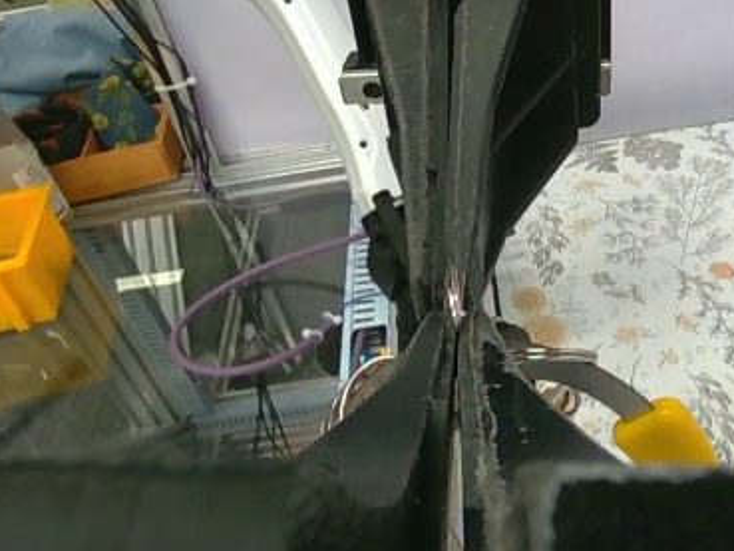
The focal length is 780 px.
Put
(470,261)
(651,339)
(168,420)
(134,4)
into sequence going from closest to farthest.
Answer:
(470,261)
(651,339)
(168,420)
(134,4)

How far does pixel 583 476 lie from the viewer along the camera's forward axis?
0.111ft

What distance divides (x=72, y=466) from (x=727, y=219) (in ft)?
2.312

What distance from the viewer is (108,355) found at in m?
0.709

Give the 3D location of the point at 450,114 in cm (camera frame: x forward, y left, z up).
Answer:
(16.6, -1.8, 3.5)

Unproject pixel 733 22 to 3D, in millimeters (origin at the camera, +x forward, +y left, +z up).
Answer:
(755, -379, 262)

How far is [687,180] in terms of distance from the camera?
2.317 feet

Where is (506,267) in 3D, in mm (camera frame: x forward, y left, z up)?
(676, -122, 7)

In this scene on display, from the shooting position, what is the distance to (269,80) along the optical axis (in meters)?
0.831

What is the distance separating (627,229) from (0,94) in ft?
2.444

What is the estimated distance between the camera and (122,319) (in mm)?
741

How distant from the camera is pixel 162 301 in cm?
74.8

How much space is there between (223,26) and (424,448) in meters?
0.768

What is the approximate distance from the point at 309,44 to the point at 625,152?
0.386m

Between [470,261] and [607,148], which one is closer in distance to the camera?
[470,261]

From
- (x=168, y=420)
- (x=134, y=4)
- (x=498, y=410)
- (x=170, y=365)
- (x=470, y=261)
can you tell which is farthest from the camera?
(x=134, y=4)

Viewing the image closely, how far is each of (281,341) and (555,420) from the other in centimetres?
59.5

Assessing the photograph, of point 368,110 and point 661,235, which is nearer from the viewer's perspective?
point 368,110

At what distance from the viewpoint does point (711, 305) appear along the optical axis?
1.945 feet

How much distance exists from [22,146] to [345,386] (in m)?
0.434

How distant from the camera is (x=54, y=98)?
0.952m

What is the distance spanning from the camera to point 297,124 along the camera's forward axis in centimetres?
87.0
